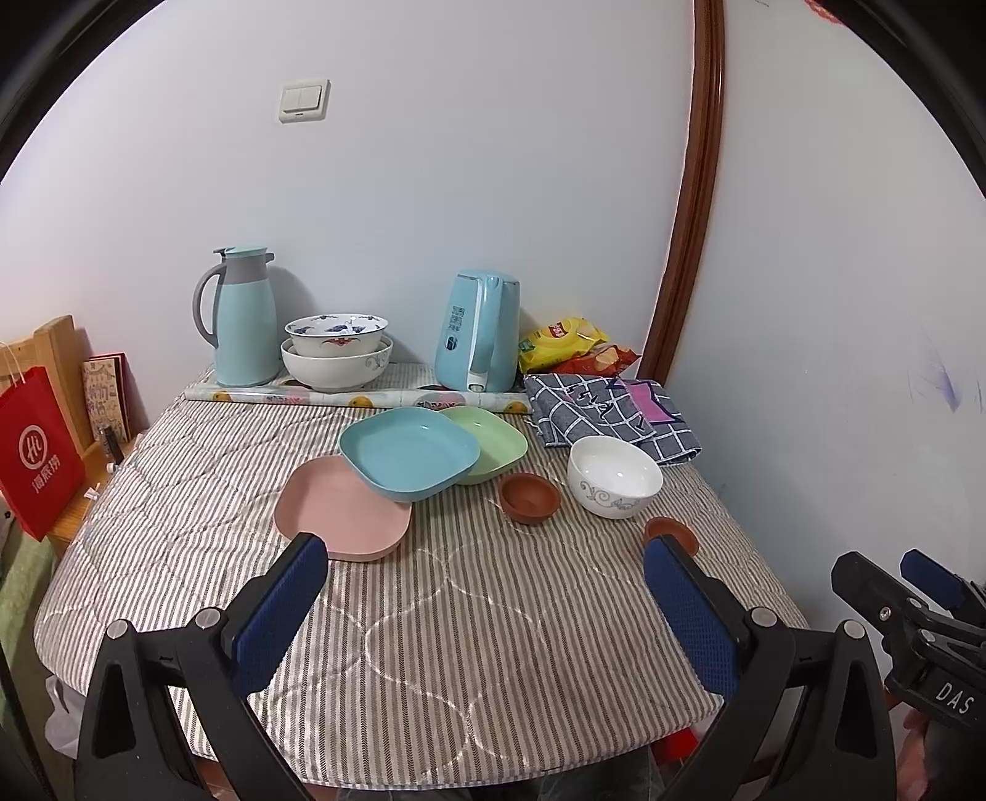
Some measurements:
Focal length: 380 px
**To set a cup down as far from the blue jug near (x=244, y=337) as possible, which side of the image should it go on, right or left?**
right

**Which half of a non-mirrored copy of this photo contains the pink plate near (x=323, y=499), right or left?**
left

